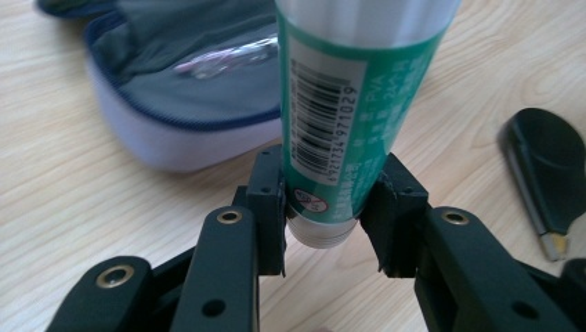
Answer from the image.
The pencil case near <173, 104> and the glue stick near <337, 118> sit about 0.136 m from each other.
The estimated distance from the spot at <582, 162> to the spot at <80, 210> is 0.282 m.
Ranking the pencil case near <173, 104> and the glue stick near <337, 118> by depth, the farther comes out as the pencil case.
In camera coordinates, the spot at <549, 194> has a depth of 0.168 m.
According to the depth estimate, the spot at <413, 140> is 0.194 m from the camera.
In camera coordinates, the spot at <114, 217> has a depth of 0.141 m.
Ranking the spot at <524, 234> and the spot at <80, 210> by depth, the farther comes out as the spot at <524, 234>.
